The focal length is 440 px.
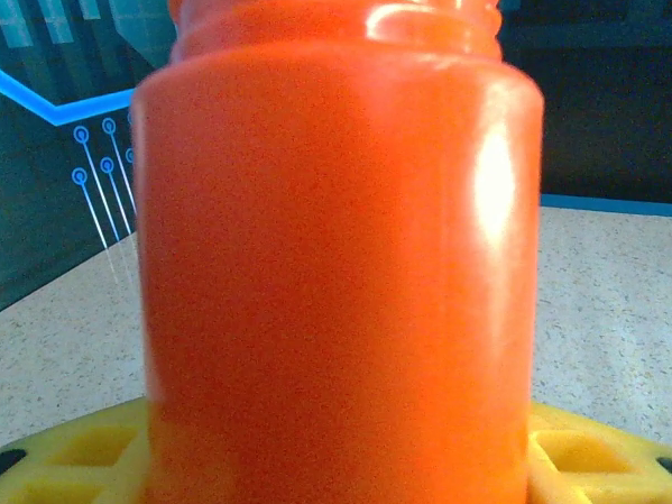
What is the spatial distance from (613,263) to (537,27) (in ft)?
0.91

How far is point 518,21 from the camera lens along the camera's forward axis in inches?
19.40

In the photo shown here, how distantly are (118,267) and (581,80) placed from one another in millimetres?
552

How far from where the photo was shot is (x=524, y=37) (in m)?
0.50

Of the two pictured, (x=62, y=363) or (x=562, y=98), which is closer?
(x=62, y=363)

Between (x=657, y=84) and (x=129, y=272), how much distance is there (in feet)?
1.96

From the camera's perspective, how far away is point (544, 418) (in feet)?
0.23

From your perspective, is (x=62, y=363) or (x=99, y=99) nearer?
(x=62, y=363)

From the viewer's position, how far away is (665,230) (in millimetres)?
448

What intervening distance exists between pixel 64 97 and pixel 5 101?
58mm

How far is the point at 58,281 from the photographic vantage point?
43.1 centimetres

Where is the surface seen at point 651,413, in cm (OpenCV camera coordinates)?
(18.5, 9.5, 25.6)

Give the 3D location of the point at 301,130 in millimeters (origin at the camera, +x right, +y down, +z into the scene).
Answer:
(-3, -12, 44)

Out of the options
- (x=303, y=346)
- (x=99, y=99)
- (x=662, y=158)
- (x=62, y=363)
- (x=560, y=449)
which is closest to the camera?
(x=303, y=346)

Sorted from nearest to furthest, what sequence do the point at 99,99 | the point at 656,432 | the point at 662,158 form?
1. the point at 656,432
2. the point at 99,99
3. the point at 662,158

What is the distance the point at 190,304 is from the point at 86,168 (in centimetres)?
48.9

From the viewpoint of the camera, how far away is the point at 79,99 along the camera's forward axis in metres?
0.44

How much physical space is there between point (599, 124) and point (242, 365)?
586mm

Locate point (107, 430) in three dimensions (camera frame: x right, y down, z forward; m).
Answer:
(-0.036, 0.028, 0.068)

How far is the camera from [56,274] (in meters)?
0.44

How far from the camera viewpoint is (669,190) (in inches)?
20.26

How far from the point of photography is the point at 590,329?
0.32 m

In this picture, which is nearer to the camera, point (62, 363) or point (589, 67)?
point (62, 363)
